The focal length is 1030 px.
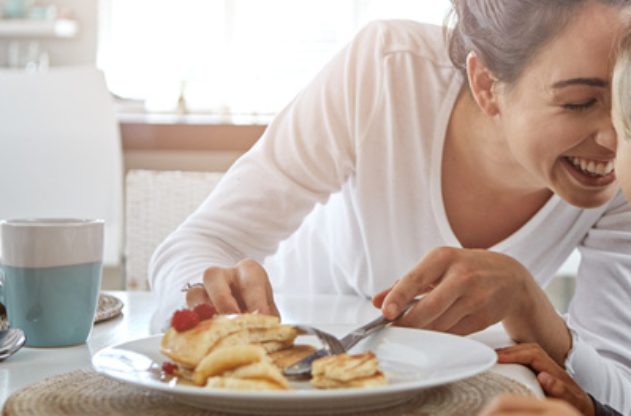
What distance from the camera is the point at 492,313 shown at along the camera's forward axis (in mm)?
1056

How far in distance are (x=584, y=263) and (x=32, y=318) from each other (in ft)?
2.66

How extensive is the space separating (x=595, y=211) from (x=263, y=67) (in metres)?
4.52

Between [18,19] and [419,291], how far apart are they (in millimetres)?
4967

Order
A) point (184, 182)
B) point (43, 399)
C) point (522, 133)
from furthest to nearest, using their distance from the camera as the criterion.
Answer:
point (184, 182) → point (522, 133) → point (43, 399)

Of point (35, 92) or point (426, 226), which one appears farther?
point (35, 92)

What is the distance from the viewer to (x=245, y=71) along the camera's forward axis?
586cm

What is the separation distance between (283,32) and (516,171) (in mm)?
4435

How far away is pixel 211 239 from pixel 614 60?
1.94 ft

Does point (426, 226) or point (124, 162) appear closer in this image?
point (426, 226)

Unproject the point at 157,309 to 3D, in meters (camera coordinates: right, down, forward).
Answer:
(-0.19, 0.12, 1.25)

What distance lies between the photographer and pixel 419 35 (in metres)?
1.59

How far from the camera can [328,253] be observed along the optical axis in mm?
1718

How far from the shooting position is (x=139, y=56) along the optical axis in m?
5.96

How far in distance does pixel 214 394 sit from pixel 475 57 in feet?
2.83

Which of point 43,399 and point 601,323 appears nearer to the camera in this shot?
point 43,399

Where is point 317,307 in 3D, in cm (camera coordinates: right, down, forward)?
(0, 12, 124)

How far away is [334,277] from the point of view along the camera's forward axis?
1703 mm

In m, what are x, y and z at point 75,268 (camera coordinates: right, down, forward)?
(-0.24, 0.06, 1.04)

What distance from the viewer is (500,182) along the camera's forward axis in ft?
5.10

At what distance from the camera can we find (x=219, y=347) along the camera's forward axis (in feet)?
2.58

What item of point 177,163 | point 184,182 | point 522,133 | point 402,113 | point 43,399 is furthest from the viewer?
point 177,163

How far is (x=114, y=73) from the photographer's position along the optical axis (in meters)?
5.96
